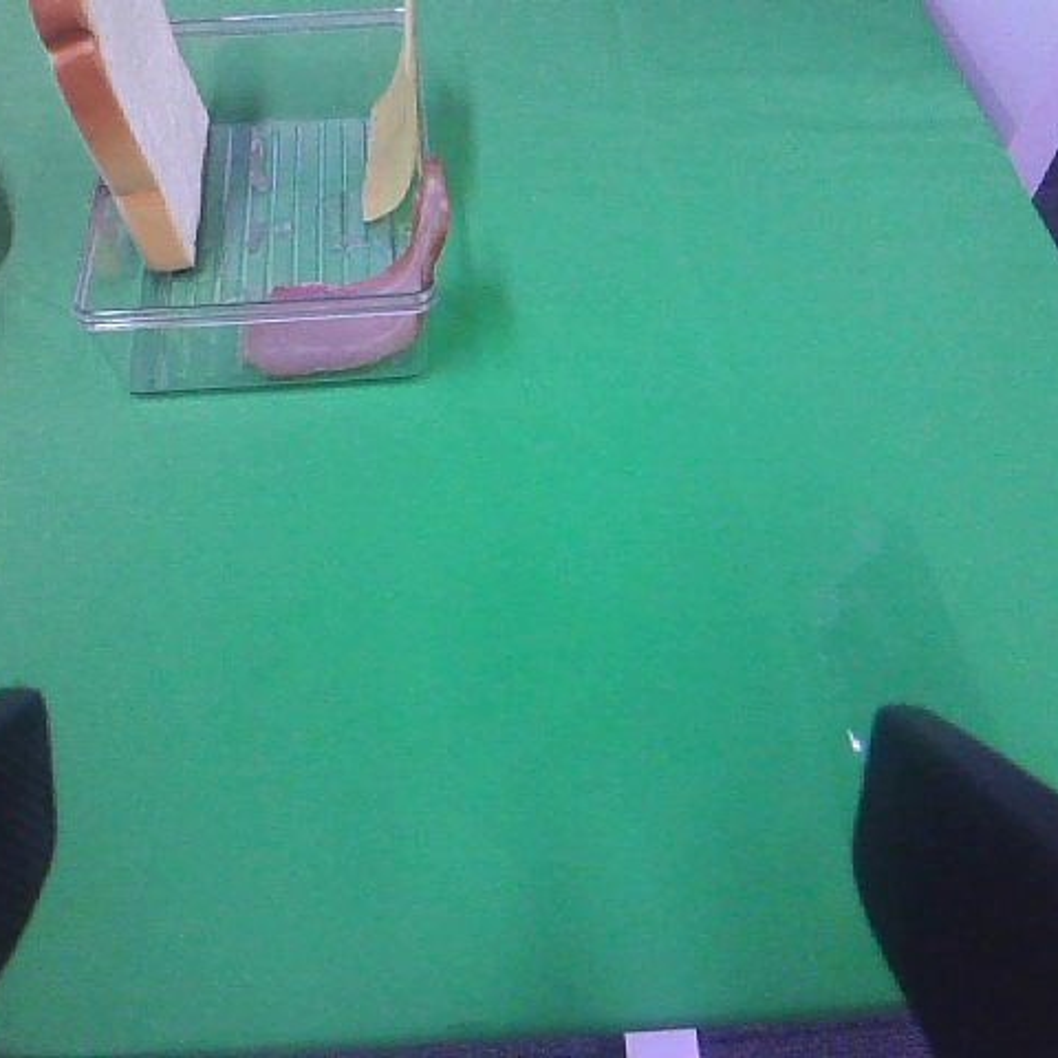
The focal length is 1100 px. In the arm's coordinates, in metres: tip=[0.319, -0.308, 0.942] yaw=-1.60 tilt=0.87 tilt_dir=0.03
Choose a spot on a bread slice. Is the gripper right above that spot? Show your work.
Bread slice: pixel (120, 67)
Where the gripper would land: (500, 976)
Gap right in the image ~ -0.133 m
Gap up in the image ~ 0.307 m
Image right, in the arm's axes = (cos(yaw), sin(yaw)) = (cos(-1.60), sin(-1.60)) = (-0.029, -1.000)
Image up, in the arm's axes = (-sin(yaw), cos(yaw)) = (1.000, -0.029)
Move = gap right * image right + gap up * image up = -0.133 * (-0.029, -1.000) + 0.307 * (1.000, -0.029) = (0.311, 0.124) m
Goal = tip + move = (0.319, -0.308) + (0.311, 0.124) = (0.630, -0.184) m
Distance to move = sqrt(0.311**2 + 0.124**2) = 0.335 m
Lined up (within 0.02 m)? 0.335 >= 0.02, so no
